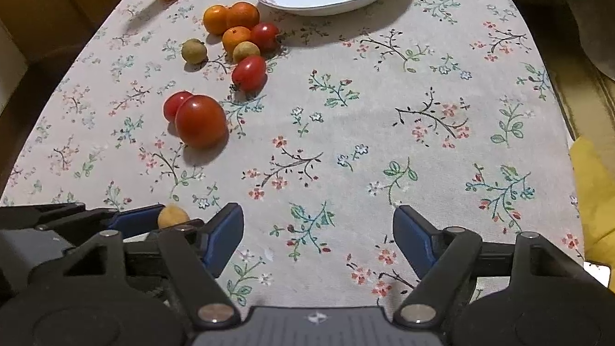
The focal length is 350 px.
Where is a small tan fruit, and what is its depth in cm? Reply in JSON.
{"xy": [194, 51], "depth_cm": 33.6}
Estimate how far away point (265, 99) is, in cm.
29.5
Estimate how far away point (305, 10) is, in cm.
30.2
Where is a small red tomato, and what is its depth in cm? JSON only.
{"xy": [250, 74], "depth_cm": 29.1}
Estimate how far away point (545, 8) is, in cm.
65.0
